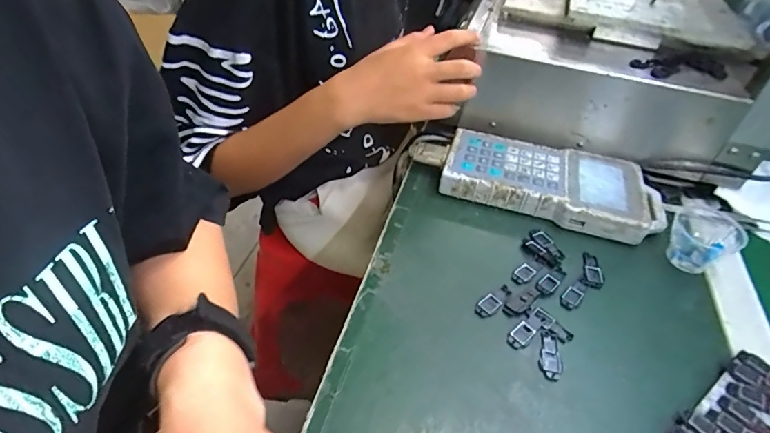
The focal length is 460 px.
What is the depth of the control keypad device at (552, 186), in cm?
48.8
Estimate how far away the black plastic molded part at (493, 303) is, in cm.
38.2
